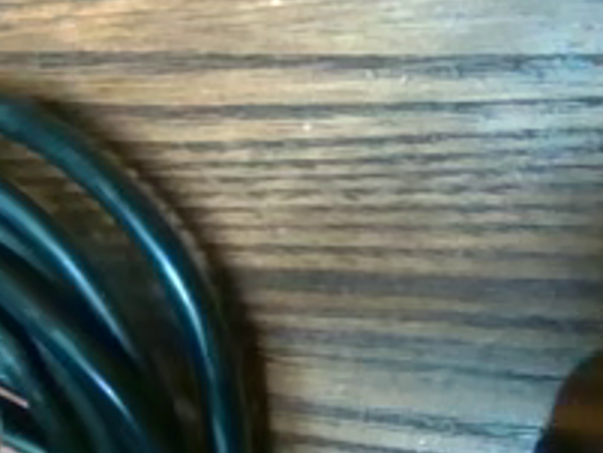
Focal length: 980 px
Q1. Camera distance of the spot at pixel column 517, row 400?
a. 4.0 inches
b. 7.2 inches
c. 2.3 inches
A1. a.

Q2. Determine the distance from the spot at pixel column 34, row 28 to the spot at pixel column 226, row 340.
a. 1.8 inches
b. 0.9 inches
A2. a.

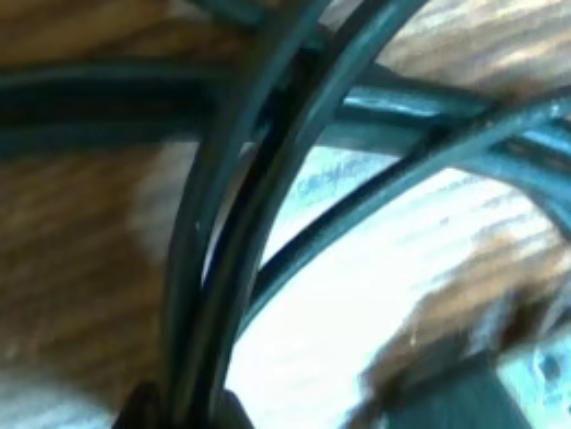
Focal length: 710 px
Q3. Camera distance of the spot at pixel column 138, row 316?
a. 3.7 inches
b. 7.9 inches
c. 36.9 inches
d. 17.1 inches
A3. a.

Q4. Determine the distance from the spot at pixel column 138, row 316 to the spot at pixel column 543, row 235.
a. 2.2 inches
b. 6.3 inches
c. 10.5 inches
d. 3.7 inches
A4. a.

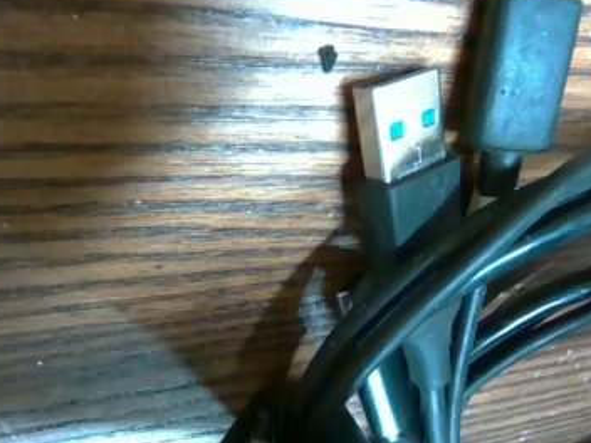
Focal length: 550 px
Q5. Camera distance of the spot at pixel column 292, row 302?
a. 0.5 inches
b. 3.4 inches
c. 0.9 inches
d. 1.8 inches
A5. b.

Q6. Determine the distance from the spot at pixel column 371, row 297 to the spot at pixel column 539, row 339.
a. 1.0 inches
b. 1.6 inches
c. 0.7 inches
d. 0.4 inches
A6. b.

